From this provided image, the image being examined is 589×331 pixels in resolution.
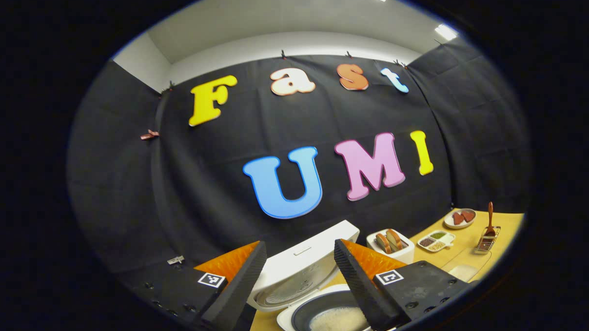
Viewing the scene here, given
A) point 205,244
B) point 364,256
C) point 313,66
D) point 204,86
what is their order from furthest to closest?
point 313,66 → point 204,86 → point 205,244 → point 364,256

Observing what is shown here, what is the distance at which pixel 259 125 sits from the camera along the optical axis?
26.41 inches

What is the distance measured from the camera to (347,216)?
620mm

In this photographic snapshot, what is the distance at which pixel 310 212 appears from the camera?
614 mm

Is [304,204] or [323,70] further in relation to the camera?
[323,70]

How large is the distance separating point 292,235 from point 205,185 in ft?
1.459

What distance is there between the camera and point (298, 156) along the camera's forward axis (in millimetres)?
656

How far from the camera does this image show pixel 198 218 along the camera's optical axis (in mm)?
565

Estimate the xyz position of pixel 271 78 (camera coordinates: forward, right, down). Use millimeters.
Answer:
(730, -127, -541)

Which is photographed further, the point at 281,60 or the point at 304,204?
the point at 281,60

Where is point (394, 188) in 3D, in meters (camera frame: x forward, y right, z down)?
(0.641, 0.484, 0.125)

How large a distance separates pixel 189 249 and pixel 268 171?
59.1cm

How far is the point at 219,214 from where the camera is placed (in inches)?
22.87

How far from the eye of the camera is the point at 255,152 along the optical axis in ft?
2.118

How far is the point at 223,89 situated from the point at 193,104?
194 millimetres

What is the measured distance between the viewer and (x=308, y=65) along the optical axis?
2.525ft

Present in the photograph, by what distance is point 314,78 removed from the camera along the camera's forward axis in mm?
748

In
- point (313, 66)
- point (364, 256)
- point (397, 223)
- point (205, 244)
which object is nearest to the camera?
point (364, 256)

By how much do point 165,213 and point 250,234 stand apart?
1.455 ft

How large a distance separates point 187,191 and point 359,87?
3.560 feet

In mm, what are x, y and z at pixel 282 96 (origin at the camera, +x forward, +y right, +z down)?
(710, -60, -389)

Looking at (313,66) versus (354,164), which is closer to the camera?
(354,164)

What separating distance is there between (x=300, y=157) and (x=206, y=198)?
45.9 centimetres
